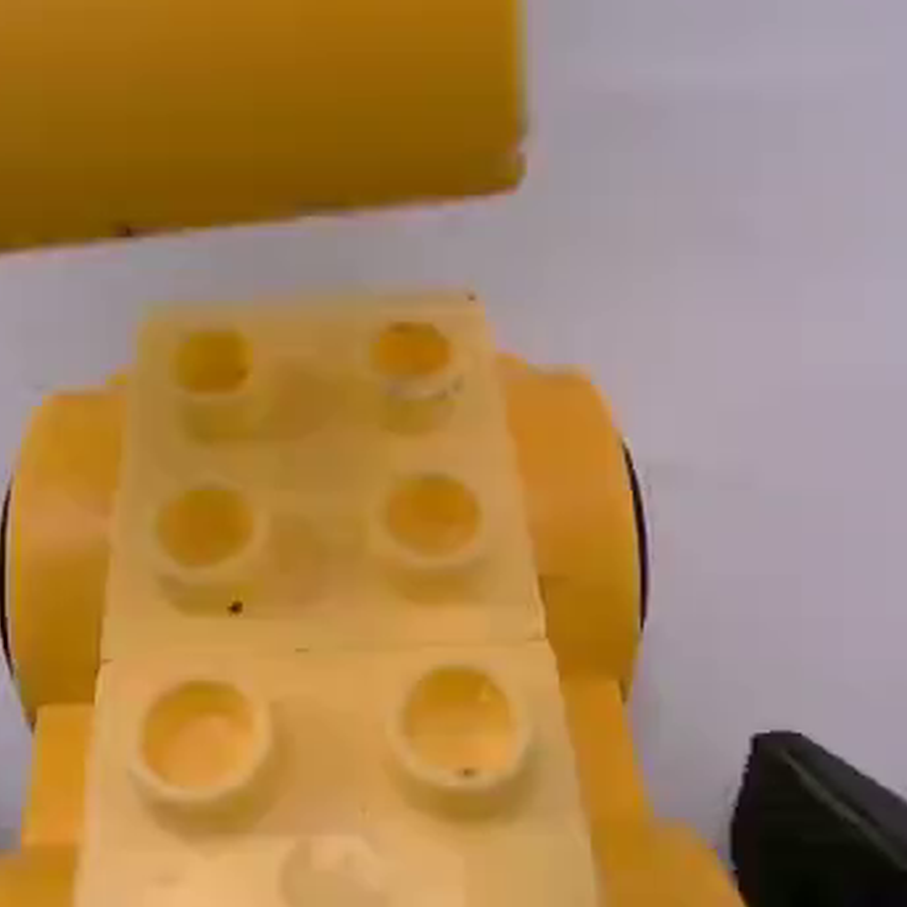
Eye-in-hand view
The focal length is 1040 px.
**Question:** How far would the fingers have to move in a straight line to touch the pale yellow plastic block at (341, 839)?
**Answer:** 3.2 cm

